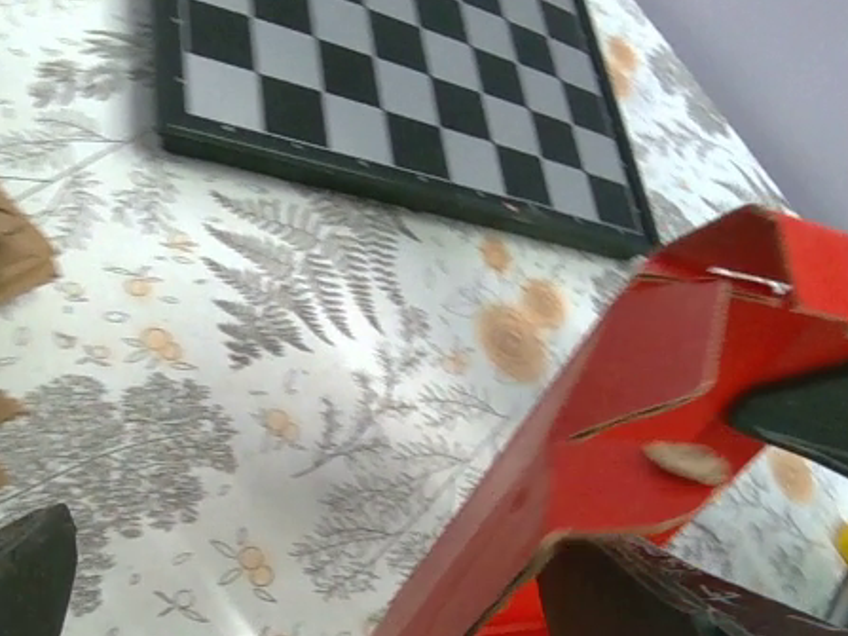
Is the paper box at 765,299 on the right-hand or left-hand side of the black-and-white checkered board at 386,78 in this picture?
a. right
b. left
a.
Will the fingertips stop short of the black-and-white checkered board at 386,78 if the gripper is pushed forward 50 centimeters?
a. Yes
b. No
b.
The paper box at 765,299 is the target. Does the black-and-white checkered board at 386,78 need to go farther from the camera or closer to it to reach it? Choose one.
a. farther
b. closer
b.
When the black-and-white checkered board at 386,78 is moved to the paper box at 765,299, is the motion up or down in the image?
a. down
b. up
a.
